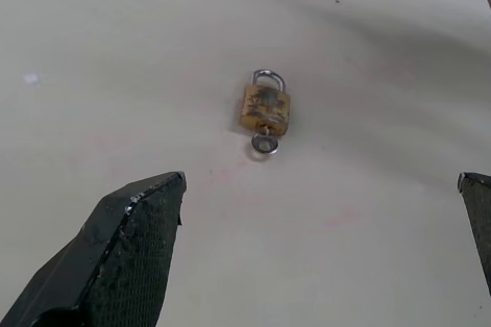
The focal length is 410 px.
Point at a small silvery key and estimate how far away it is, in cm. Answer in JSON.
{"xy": [263, 145], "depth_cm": 18.0}
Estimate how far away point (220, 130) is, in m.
0.179
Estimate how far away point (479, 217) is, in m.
0.094
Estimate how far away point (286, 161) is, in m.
0.178
